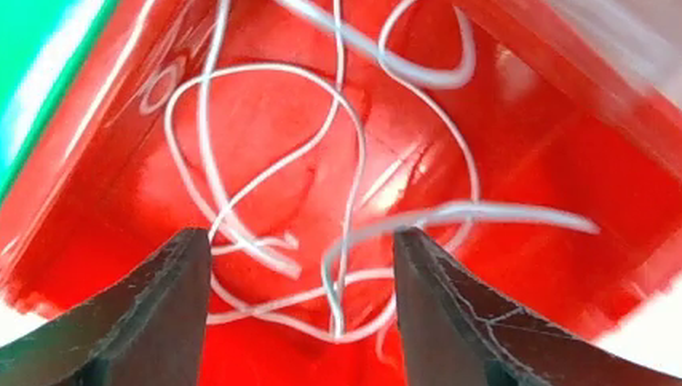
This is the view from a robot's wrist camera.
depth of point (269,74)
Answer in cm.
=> 20.6 cm
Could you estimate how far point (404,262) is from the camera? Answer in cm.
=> 13.6 cm
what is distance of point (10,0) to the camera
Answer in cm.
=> 20.8 cm
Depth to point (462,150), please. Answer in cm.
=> 21.0 cm
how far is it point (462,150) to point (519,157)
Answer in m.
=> 0.017 m
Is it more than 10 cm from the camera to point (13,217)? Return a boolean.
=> true
